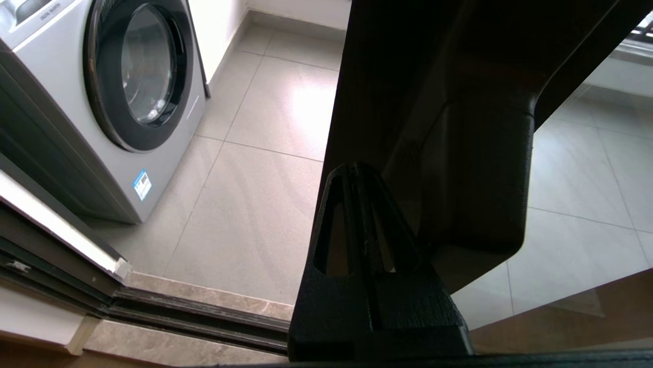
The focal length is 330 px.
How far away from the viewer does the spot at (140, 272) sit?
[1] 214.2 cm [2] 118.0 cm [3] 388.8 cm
[2]
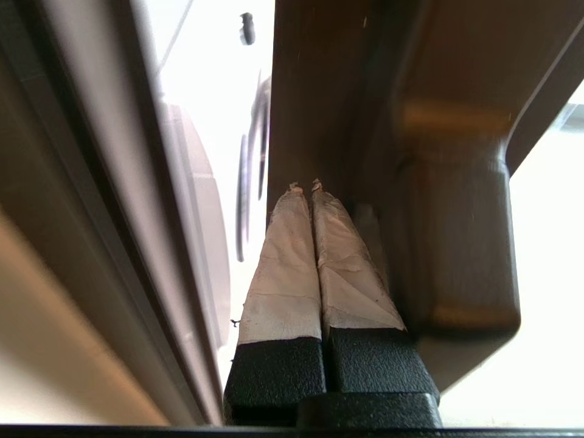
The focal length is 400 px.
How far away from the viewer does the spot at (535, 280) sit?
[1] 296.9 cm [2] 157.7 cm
[2]
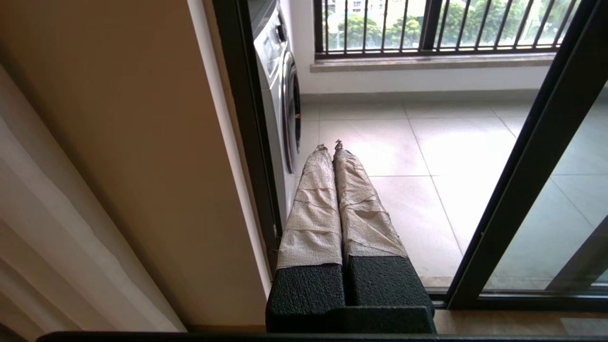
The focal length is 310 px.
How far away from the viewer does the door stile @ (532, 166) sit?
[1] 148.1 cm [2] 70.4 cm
[2]
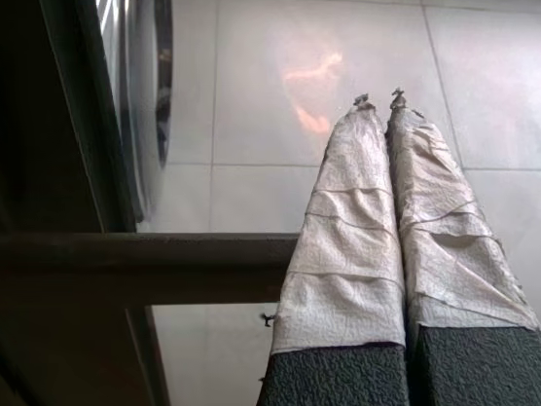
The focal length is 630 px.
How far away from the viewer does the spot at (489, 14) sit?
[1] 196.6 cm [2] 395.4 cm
[1]
